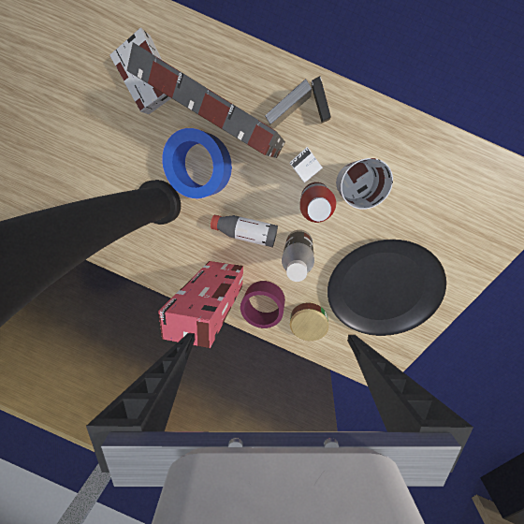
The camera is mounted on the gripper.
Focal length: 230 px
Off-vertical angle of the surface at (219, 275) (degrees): 0 deg
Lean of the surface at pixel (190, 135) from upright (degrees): 90 deg
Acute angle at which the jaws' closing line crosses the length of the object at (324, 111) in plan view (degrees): 67 deg
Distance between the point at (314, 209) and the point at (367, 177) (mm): 166 mm
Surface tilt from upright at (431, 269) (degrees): 68 deg
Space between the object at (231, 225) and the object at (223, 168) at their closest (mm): 36 mm
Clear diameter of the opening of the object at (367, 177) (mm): 67 mm
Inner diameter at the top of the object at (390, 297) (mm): 217 mm
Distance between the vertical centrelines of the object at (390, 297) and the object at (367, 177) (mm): 225 mm
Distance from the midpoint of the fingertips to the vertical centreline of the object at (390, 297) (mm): 225 mm
